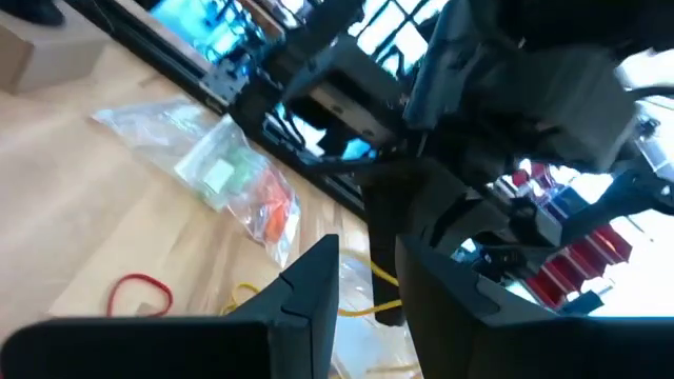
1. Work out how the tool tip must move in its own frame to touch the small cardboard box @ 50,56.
26.0 cm left, 6.6 cm up, 21.6 cm forward
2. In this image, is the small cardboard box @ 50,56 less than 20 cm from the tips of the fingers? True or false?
false
